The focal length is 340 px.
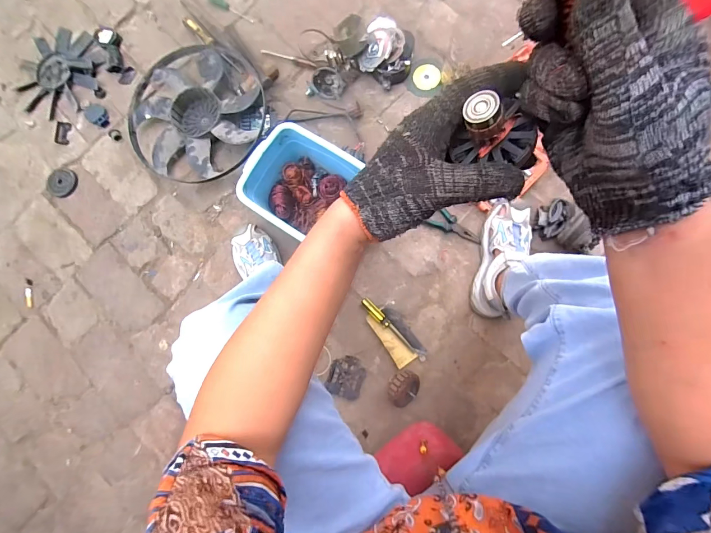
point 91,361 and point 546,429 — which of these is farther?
point 91,361

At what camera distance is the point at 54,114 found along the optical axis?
2.953ft

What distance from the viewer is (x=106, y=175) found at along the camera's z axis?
87.9 centimetres

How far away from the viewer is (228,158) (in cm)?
86.6

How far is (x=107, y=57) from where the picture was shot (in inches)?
35.22

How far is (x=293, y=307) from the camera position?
0.251 m

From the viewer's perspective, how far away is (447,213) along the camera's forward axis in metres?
0.792

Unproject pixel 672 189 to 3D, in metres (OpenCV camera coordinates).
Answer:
(0.166, -0.040, 0.178)

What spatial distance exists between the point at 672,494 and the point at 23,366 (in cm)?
123.0

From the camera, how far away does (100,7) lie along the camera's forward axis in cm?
93.4

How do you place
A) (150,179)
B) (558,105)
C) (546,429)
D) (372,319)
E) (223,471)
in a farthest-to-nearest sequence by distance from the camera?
(150,179), (372,319), (546,429), (223,471), (558,105)

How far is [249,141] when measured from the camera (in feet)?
2.668

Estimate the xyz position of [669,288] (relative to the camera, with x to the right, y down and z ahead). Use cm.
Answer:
(19.6, 1.4, 21.1)

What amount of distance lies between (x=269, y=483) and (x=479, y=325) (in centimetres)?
63.3

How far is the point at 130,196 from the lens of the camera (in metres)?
0.862

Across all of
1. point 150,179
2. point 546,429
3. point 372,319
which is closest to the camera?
point 546,429

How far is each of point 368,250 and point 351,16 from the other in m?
0.555

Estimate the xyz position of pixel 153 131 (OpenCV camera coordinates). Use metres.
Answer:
(-0.530, -0.353, 0.876)

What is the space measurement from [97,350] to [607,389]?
0.998 metres

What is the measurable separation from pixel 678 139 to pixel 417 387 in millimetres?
661

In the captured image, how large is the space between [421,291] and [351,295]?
0.547 ft

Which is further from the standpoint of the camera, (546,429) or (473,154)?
(546,429)

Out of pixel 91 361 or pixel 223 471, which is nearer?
pixel 223 471
